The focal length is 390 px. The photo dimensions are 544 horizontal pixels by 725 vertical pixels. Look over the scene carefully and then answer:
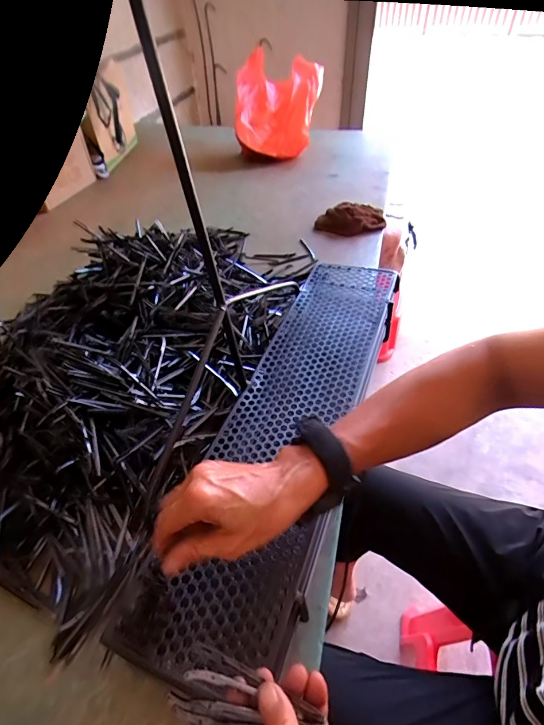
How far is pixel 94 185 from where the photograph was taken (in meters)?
1.135

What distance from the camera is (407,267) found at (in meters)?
1.253

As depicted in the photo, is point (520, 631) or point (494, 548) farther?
point (494, 548)

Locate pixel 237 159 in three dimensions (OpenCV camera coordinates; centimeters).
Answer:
(-10.0, -59.3, 114.9)

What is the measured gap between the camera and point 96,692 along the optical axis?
372 millimetres

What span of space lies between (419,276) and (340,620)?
917 millimetres

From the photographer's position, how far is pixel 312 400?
485 millimetres

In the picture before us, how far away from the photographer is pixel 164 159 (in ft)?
3.851

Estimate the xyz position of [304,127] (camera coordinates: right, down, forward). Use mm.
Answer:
(89, -635, 1062)

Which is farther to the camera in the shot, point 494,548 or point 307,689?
point 494,548

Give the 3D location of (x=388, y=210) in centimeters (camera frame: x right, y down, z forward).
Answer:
(34.7, -45.3, 116.8)

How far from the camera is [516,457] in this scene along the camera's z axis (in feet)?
3.615

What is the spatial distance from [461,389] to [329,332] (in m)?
0.269

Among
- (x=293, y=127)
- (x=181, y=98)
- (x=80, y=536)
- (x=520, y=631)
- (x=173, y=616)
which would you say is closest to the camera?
(x=173, y=616)

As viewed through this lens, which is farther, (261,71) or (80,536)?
(261,71)

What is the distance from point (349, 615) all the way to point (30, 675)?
67.8 centimetres

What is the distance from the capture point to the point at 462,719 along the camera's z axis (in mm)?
382

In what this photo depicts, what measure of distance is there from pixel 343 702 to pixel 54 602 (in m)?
0.320

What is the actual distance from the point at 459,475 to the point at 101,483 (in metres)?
0.946

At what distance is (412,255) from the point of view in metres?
1.207

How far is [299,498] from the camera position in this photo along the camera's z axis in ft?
0.967

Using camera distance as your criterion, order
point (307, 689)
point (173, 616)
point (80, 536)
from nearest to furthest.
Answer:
point (307, 689) → point (173, 616) → point (80, 536)

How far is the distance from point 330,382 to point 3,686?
0.464m
